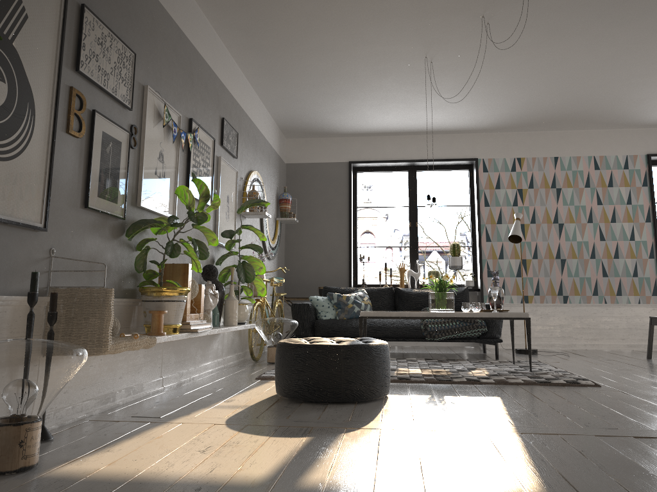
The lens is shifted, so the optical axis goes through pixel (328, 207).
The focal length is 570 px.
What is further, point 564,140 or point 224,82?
point 564,140

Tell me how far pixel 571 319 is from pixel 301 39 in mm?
5164

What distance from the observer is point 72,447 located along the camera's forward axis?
2267mm

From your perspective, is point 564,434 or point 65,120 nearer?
point 564,434

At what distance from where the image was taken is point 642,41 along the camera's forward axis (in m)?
5.28

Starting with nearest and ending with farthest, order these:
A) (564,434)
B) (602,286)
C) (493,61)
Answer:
1. (564,434)
2. (493,61)
3. (602,286)

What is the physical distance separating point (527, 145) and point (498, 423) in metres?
5.92

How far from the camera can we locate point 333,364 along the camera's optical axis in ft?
10.7

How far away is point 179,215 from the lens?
13.8 ft

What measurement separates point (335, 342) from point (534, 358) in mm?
3529

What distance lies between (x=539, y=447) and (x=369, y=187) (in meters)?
37.5

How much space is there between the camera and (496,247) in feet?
25.7

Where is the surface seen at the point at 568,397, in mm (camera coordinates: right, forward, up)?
(1504, 3554, -1193)

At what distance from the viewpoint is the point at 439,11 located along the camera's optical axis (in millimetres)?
4756

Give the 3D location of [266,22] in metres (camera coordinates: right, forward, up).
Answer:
(-0.54, 4.95, 1.62)

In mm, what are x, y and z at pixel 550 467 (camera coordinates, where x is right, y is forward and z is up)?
(787, 2010, -924)

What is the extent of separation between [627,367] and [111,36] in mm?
5184

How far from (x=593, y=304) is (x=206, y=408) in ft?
19.9

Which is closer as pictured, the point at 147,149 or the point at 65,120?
the point at 65,120

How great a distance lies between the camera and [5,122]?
7.55 feet

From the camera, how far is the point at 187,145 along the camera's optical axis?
4.40 m

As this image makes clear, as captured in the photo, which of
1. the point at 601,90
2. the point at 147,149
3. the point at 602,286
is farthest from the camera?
the point at 602,286

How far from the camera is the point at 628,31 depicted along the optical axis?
5.09 meters
